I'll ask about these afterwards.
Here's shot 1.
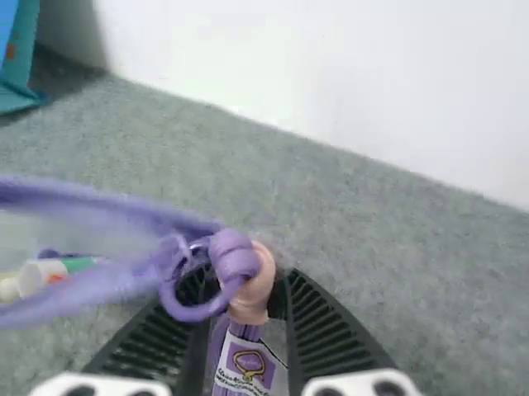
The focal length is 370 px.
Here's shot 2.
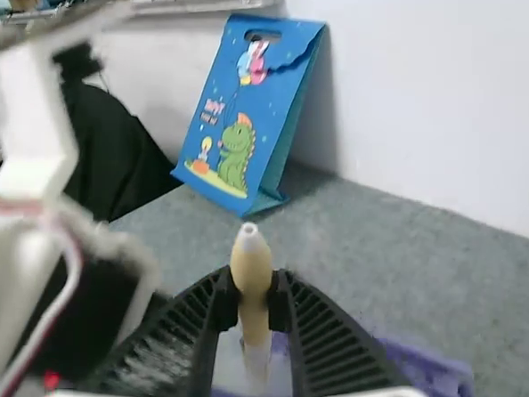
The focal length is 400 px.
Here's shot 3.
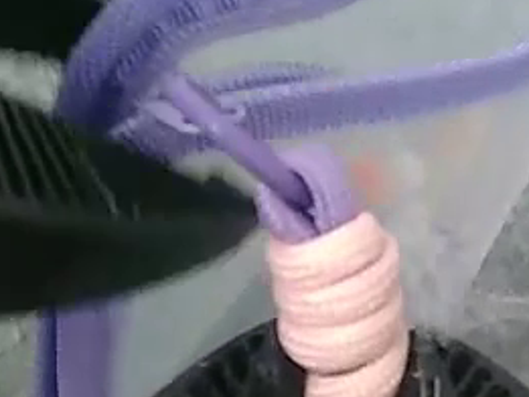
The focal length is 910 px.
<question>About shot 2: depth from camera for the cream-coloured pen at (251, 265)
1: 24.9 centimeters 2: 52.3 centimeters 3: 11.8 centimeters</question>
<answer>3</answer>
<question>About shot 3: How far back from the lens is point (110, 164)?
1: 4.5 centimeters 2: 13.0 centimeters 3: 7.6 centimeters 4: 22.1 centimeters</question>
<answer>2</answer>
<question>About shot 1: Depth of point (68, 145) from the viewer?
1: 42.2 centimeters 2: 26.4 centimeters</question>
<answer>1</answer>
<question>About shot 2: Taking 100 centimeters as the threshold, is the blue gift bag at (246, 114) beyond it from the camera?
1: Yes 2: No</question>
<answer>2</answer>
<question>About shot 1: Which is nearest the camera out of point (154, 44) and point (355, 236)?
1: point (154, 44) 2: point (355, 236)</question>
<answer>2</answer>
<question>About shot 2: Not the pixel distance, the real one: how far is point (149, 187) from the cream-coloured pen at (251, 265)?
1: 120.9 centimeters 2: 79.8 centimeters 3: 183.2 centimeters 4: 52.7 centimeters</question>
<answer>2</answer>
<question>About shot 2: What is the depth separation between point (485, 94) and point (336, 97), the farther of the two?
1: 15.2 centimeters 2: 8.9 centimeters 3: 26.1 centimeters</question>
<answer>1</answer>
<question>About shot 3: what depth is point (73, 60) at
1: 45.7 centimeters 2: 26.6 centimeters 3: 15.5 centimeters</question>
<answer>3</answer>
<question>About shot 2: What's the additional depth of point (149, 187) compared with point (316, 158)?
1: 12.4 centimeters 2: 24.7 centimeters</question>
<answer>2</answer>
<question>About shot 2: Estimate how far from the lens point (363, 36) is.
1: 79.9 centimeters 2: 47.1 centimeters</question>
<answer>2</answer>
